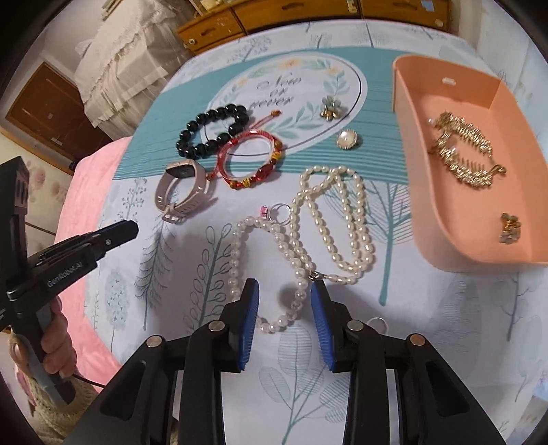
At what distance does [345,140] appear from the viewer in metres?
0.152

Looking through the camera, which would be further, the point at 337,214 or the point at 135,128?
the point at 135,128

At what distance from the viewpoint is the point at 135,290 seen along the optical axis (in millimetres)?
198

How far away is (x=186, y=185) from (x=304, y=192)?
135 mm

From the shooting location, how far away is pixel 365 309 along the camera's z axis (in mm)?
121

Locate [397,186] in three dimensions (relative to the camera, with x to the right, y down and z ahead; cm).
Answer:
(8.3, -3.6, 13.4)

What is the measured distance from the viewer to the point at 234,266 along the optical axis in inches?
6.31

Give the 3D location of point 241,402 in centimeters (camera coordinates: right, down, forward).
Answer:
(-3.3, 13.5, 12.9)

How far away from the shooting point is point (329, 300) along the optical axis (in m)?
0.097

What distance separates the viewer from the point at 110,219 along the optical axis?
0.869 feet

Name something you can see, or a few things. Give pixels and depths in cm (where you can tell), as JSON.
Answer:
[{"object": "pearl necklace", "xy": [329, 219]}, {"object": "pink tray", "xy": [404, 102], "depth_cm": 11.0}]

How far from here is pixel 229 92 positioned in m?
0.235

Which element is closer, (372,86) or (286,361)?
(286,361)

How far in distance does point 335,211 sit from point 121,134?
2177 mm

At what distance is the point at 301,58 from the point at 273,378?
0.360m

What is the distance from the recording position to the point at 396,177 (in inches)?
5.33

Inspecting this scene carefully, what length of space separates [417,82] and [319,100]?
0.346ft

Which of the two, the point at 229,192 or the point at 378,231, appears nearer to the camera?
the point at 378,231
